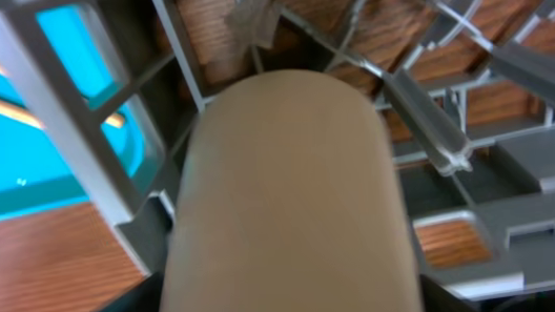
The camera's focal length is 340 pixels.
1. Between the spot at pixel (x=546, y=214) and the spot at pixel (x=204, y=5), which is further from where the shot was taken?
the spot at pixel (x=204, y=5)
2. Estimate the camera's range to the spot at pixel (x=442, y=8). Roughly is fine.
around 15 centimeters
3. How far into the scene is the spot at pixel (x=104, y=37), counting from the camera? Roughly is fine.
around 12 centimeters
